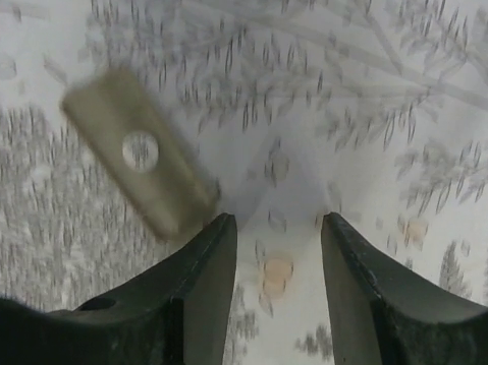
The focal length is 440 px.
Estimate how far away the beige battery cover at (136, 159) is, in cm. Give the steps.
Real size ≈ 2.5 cm
Edge pixels: (112, 177), (174, 132)
Size in the image = √((174 − 112)² + (177 − 132)²) = 77 px
Depth = focal length × real size ÷ size in the image = 440 × 2.5 ÷ 77 = 14.3 cm
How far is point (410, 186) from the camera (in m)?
0.155
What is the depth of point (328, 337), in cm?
17.0
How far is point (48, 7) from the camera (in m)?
0.126
